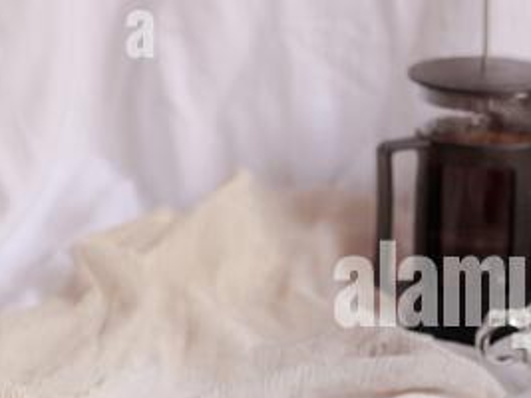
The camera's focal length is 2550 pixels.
Where along the depth axis is the surface at (52, 387), counting from the camera? Use a full sentence.
The camera is separated from the surface at (52, 387) by 163 centimeters.
is the french press lid at (488, 86) further away than 120 centimeters from cam
True or false?
true
What's the distance from my viewpoint to the french press coffee maker at (476, 178)? Use a full sentence.
Looking through the camera, the french press coffee maker at (476, 178) is about 174 centimeters away.
